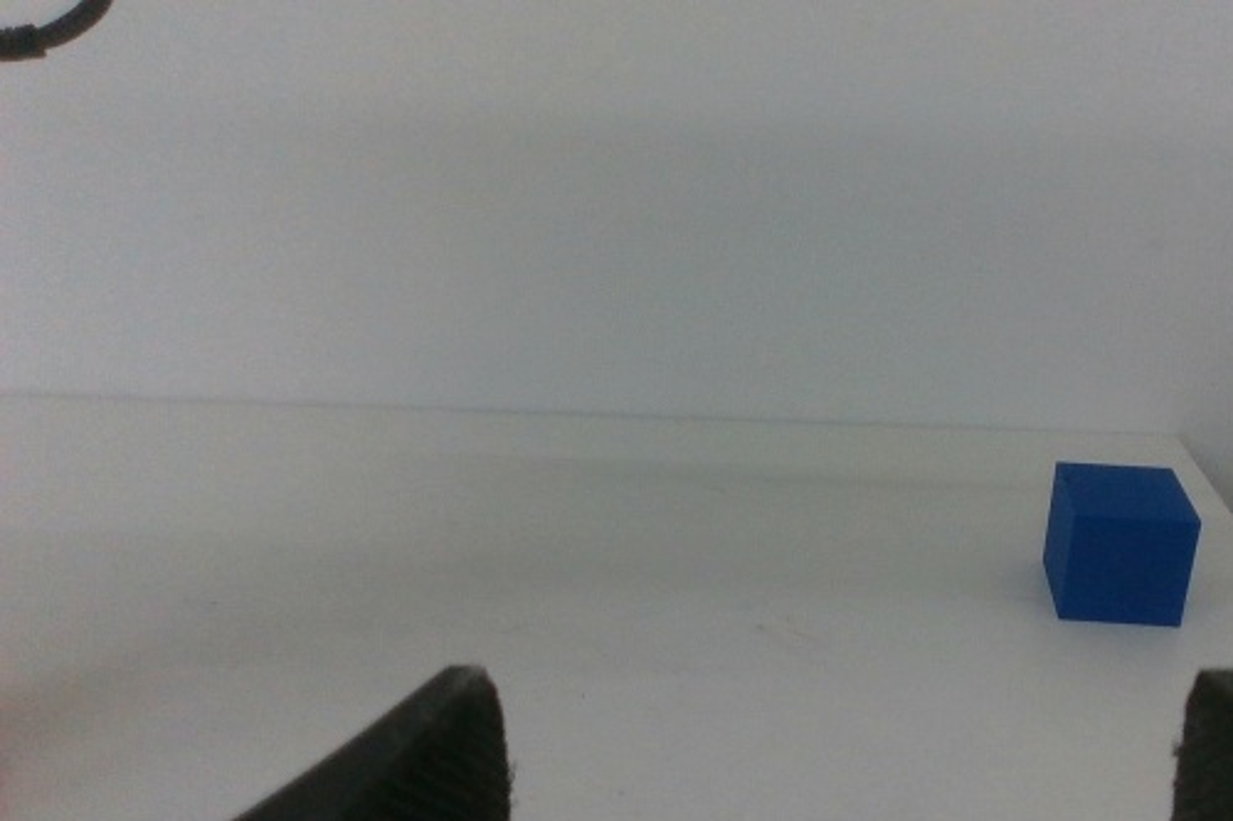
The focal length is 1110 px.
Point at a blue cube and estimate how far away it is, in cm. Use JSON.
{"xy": [1120, 521], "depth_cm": 46.4}
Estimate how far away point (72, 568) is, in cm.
49.4
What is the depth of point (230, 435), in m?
0.631
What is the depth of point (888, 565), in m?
0.524
